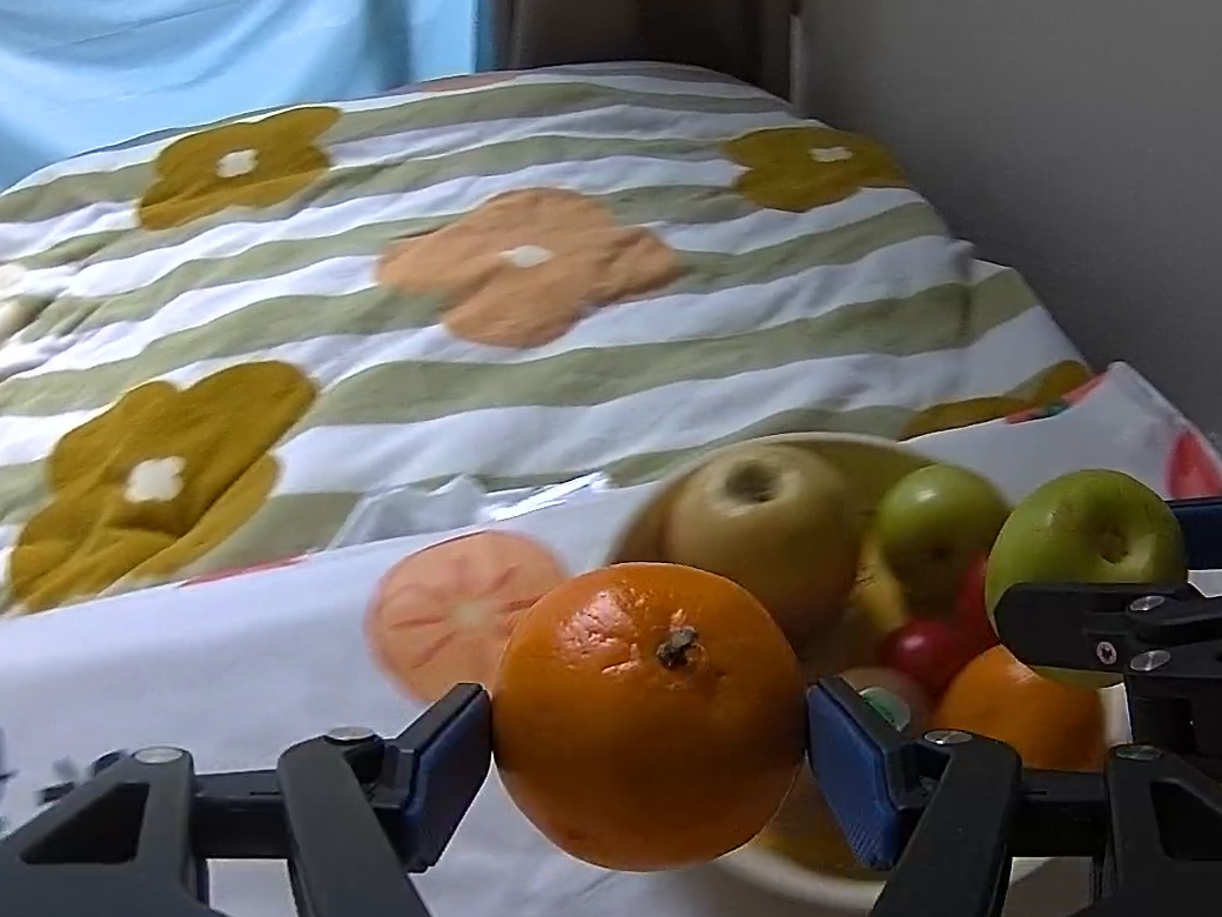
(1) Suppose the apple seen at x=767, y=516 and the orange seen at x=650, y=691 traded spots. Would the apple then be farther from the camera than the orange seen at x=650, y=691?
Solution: No
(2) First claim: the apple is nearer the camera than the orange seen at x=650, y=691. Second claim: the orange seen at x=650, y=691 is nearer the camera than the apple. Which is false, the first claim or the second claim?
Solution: The first claim
